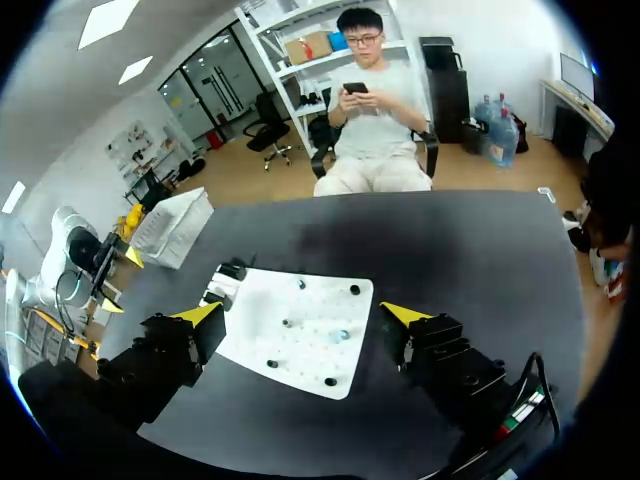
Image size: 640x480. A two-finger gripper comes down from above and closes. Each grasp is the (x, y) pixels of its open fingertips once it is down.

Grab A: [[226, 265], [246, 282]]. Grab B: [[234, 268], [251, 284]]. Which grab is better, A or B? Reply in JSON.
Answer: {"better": "A", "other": "finger_hits_object"}

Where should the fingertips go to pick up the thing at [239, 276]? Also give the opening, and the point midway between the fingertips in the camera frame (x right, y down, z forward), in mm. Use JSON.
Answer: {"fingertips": [[229, 284], [240, 264]], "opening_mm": 44, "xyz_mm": [-132, 74, 362]}

